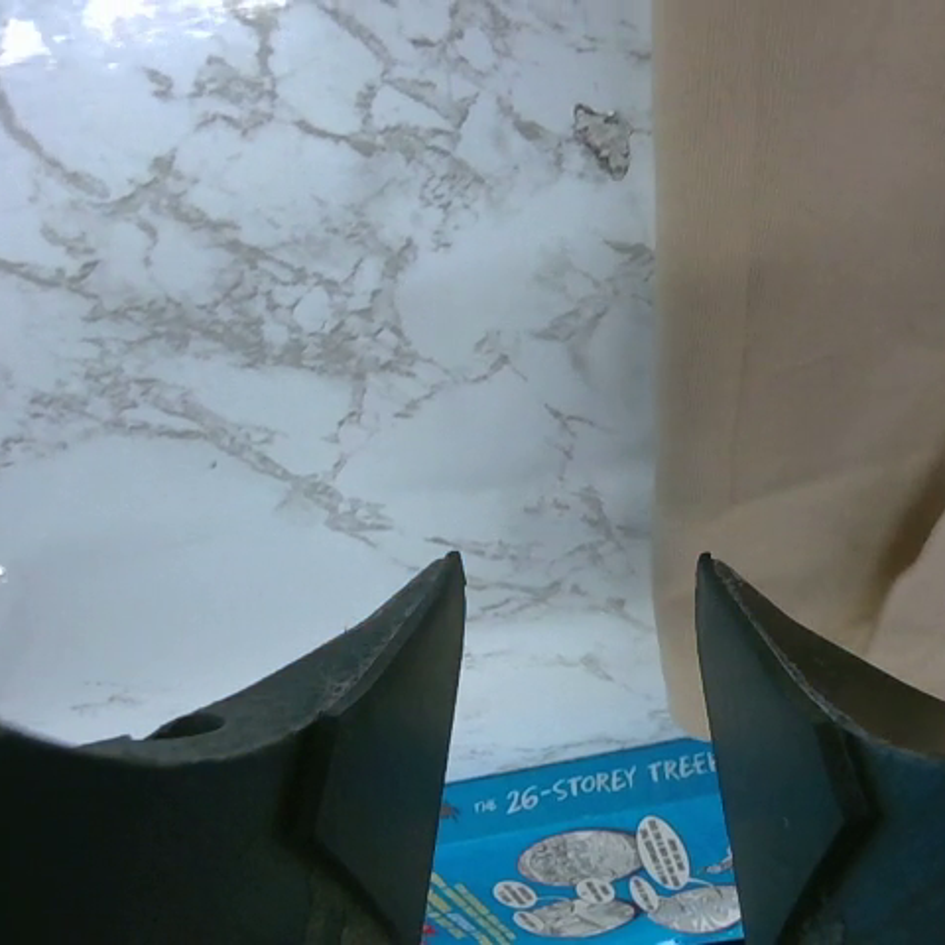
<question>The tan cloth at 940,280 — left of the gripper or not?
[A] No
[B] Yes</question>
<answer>[A]</answer>
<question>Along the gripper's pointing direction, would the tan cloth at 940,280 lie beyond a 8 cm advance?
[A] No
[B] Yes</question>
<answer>[A]</answer>
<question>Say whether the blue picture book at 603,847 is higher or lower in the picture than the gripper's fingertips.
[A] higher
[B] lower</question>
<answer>[B]</answer>
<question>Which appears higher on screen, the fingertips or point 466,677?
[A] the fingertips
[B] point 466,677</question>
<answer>[A]</answer>
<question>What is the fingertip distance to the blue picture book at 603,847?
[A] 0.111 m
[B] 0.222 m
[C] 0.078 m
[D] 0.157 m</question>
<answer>[D]</answer>
